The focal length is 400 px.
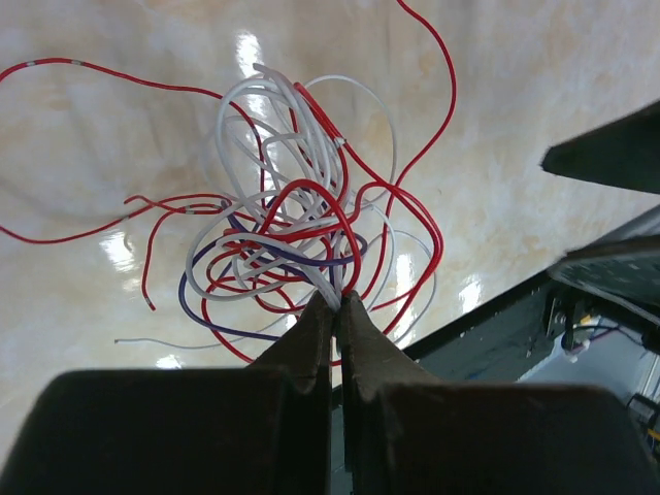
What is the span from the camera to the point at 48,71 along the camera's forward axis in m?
0.14

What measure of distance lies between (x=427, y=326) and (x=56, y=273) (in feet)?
0.85

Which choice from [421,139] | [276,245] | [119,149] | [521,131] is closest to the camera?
[276,245]

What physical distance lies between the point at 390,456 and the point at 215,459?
0.045 feet

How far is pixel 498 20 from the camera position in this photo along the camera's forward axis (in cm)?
24.8

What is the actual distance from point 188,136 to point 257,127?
1.26 inches

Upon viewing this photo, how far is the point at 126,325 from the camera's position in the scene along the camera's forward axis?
192 mm

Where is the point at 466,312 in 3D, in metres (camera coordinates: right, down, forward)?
(0.116, 0.057, 0.355)

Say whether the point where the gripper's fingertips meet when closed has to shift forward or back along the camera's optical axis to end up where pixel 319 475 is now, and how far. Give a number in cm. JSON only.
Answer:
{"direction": "back", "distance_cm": 8.2}

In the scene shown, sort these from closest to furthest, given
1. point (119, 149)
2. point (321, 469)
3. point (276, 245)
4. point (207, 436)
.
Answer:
point (207, 436) < point (321, 469) < point (276, 245) < point (119, 149)

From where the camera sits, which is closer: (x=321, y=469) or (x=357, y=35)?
(x=321, y=469)

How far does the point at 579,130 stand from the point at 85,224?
0.37m

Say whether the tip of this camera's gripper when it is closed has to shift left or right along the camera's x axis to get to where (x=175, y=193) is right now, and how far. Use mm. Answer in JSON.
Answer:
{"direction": "left", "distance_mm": 73}

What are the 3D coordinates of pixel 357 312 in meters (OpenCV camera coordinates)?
(0.007, 0.019, 0.119)

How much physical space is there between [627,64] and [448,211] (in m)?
0.23

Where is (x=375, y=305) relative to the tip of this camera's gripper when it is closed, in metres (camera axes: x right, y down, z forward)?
(0.028, 0.022, 0.136)

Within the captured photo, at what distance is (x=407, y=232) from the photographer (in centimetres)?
27.5

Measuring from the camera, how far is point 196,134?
177 millimetres

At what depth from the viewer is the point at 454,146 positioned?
26.8 cm

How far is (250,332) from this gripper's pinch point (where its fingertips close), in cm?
10.3

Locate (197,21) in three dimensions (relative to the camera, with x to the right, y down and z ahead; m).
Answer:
(-0.056, -0.092, 0.161)

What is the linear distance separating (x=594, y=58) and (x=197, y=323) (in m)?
0.35

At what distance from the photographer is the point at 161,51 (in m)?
0.16

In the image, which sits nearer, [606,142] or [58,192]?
[58,192]

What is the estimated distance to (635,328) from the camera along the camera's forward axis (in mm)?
424

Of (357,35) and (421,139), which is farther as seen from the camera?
(421,139)

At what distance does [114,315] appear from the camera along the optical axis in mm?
187
